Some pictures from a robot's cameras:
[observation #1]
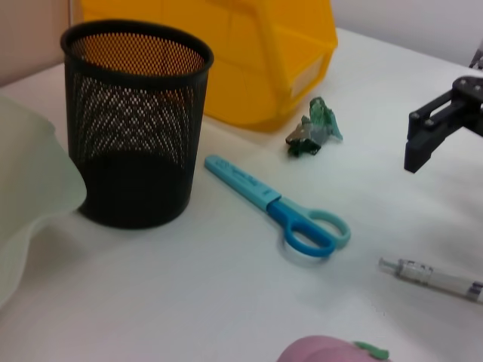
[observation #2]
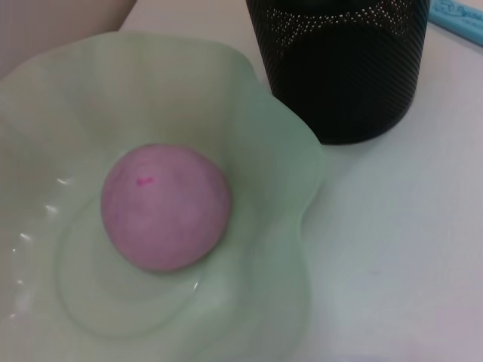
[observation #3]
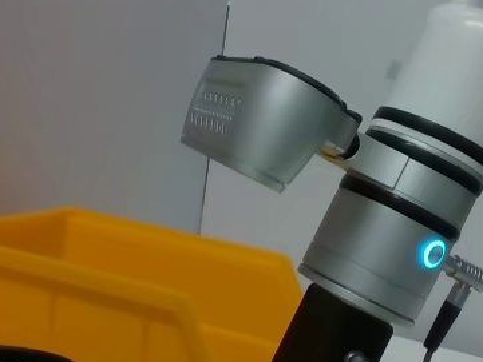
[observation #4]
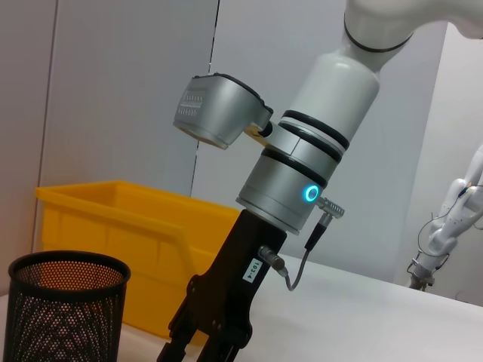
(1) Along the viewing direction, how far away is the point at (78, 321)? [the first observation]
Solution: I'd estimate 23.0 cm.
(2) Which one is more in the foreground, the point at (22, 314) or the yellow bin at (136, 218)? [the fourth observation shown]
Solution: I'd say the point at (22, 314).
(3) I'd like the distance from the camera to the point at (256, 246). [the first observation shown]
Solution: Roughly 29.5 cm from the viewpoint.
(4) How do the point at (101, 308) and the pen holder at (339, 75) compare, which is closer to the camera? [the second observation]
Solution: The nearer one is the pen holder at (339, 75).
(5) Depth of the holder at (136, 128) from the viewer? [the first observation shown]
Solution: Roughly 25.0 cm.
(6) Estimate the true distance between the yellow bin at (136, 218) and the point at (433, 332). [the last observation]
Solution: It's about 40.7 cm.
